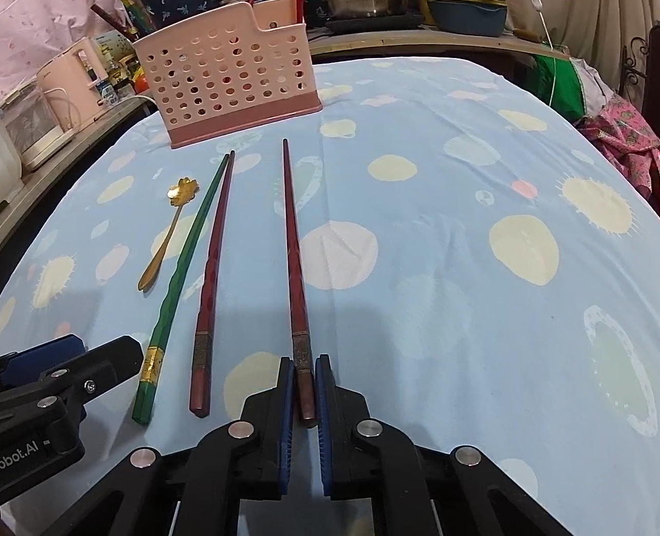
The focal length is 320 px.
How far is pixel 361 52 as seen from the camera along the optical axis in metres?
0.606

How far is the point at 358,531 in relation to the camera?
80 millimetres

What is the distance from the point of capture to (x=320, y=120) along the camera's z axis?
29.5 centimetres

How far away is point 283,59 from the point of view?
282 millimetres

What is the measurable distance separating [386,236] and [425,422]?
100 millimetres

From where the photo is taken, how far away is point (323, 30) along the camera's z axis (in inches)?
35.86

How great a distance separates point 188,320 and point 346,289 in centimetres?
8.4

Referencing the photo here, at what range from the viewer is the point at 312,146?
0.844 feet

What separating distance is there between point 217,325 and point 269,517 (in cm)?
9.4

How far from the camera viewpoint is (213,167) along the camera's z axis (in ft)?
0.880

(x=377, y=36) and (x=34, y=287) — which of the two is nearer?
(x=34, y=287)

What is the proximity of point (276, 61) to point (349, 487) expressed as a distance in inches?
13.87

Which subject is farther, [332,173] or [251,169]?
[251,169]

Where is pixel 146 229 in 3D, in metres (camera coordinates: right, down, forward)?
(-0.146, -0.033, 0.223)

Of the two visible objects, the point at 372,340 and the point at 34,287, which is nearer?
the point at 372,340

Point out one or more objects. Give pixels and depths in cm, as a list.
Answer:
- dark red chopstick [293, 272]: 16.1 cm
- pink holder [226, 83]: 28.7 cm

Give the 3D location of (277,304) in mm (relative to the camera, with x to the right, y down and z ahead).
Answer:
(-25, 17, 152)

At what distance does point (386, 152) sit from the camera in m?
0.232
